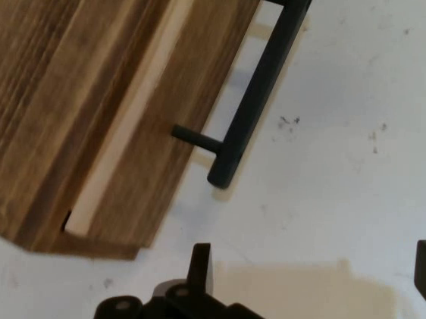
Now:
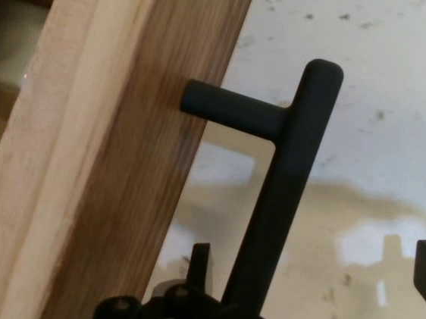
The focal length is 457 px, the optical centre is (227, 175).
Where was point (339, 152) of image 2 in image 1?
[382, 53]
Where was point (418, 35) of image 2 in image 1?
out of view
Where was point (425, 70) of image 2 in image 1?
out of view
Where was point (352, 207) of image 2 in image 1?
[388, 85]
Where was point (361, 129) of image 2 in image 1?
[396, 40]
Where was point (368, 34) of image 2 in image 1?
out of view
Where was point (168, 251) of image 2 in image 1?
[272, 113]
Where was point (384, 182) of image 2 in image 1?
[409, 69]
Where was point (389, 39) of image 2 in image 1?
out of view
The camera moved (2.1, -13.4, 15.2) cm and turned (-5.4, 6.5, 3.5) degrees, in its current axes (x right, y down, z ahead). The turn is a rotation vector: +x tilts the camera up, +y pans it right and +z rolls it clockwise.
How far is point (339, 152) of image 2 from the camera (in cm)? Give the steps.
Match in image 1: (382, 53)
Lens distortion: small
Without the rotation = (382, 53) rotated by (5.4, -6.5, -3.5) degrees = (321, 2)
Disparity in y = 2 - 152 = -150 px
Pixels from centre = 2 - 175 = -173 px
Depth = (focal length * move down - pixels from centre * move ahead) / disparity = (457 * (-13.4) - (-173) * 15.2) / (-150) = (-6123.8 - (-2629.6)) / (-150) = -3494.2 / (-150) = 23.3 cm
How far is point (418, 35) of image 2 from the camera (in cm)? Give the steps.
Match in image 1: out of view, so can't triangulate
Estimated depth ~ 23.6 cm
